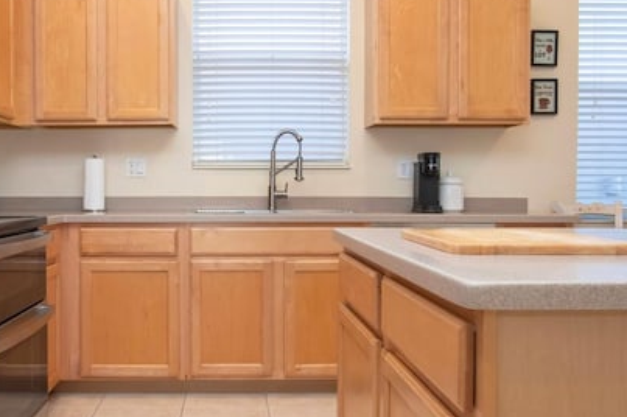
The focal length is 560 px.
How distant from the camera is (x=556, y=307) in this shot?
0.79m

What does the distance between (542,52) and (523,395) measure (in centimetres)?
312

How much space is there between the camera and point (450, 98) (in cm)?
313

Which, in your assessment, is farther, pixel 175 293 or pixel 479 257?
pixel 175 293

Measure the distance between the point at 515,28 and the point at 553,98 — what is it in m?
0.60

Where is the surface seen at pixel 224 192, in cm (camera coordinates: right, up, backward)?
(-54, 10, -331)

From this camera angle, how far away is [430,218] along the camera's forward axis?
290cm

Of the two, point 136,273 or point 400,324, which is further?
point 136,273

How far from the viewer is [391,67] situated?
311cm

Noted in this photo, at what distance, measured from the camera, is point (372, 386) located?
52.2 inches

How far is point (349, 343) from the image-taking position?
1.60 m

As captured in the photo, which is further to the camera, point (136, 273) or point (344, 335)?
point (136, 273)

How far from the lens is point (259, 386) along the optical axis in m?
2.87

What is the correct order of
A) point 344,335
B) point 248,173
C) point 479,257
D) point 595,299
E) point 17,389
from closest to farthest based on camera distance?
point 595,299
point 479,257
point 344,335
point 17,389
point 248,173

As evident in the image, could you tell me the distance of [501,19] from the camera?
3.12 meters

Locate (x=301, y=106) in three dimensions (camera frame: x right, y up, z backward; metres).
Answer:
(-0.08, 0.62, -3.41)

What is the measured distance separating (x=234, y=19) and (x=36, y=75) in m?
1.20

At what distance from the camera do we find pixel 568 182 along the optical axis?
11.7 ft

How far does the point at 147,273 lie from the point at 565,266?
2.19 m

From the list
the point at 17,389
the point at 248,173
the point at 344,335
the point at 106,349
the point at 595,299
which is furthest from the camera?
the point at 248,173

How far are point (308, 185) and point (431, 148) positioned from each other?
77 centimetres

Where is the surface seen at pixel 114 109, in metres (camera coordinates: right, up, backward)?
(-1.09, 0.54, -2.94)

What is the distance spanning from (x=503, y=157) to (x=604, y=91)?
79 centimetres
